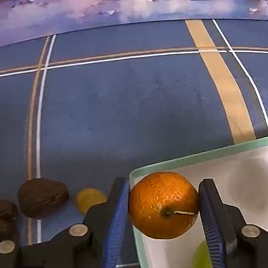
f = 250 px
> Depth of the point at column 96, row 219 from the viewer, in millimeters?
85
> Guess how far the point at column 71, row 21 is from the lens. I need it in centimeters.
30.7
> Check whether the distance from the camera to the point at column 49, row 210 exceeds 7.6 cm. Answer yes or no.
Yes.
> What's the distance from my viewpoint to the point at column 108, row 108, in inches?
9.8
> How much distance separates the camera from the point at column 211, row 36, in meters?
0.300
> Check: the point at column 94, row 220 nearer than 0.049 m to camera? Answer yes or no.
No.
